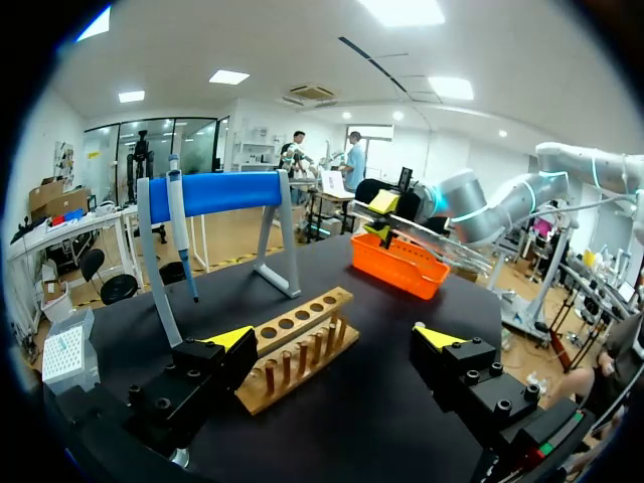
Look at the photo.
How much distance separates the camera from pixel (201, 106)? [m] 3.632m
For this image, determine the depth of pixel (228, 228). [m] 3.045m
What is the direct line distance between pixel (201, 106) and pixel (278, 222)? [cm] 397.0cm
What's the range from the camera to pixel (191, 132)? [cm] 397.4cm
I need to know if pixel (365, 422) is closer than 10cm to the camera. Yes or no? no
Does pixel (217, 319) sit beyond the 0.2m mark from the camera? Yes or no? yes
